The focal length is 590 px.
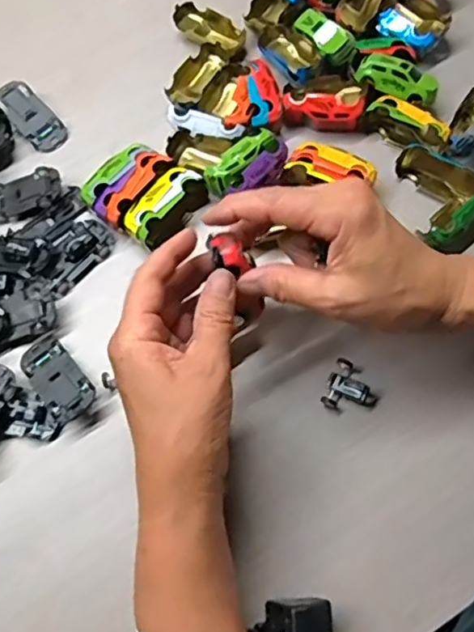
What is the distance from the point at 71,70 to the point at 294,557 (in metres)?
0.42

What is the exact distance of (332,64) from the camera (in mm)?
459

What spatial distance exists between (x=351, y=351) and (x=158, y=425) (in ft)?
0.49

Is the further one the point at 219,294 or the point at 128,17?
the point at 128,17

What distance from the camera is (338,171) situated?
41.7 centimetres

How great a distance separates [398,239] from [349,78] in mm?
210

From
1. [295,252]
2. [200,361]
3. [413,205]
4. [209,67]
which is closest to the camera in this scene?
[200,361]

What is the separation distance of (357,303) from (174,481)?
12.9 cm

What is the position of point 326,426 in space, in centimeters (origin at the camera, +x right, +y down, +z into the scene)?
(5.8, 7.1, 38.7)

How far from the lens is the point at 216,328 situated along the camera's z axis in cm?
32.1

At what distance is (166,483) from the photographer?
0.30 metres

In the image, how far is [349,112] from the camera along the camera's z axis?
43.9cm

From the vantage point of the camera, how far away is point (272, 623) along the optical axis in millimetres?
327

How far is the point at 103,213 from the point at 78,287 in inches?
2.26

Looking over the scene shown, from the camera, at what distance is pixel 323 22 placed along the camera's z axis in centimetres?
45.7

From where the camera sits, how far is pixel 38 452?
398mm

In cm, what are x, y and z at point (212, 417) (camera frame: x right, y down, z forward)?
(-1.2, 5.0, 30.6)

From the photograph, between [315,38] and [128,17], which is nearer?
[315,38]

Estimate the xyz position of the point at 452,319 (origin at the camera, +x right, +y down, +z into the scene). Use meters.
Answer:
(0.117, 0.001, 0.318)

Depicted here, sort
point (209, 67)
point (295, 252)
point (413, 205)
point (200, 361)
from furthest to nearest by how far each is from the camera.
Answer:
1. point (209, 67)
2. point (413, 205)
3. point (295, 252)
4. point (200, 361)

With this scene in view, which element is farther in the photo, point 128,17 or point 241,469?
point 128,17

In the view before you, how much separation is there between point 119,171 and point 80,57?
0.15 m

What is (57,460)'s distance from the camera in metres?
0.40
